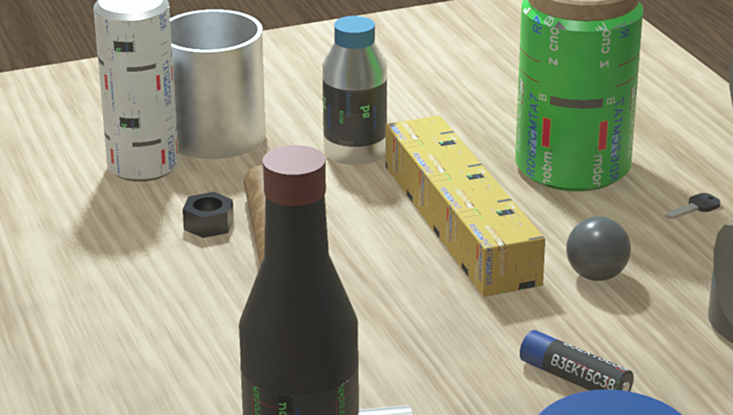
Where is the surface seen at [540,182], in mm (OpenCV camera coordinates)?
(127, -18, 1314)

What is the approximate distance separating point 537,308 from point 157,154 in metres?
0.316

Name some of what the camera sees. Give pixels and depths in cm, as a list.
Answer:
- box (465, 206): 121.6 cm
- ball (598, 248): 117.7 cm

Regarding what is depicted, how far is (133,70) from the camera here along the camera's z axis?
4.192 ft

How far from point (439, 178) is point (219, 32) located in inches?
9.52

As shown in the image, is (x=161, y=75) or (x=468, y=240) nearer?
(x=468, y=240)

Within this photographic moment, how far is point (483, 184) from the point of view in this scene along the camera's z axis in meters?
1.243

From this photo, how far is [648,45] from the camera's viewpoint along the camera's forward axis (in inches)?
60.41

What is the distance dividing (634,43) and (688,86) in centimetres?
21.2

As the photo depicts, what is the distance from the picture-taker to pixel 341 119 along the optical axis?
133.2 centimetres

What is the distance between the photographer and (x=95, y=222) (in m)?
1.274

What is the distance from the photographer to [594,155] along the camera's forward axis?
4.235 ft

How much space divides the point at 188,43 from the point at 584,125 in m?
0.317

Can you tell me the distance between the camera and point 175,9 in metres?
3.677

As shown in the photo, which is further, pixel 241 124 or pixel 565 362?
pixel 241 124

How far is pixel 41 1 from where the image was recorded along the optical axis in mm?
3715

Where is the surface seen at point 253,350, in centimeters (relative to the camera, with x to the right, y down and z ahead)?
(-5.6, 7.0, 89.0)
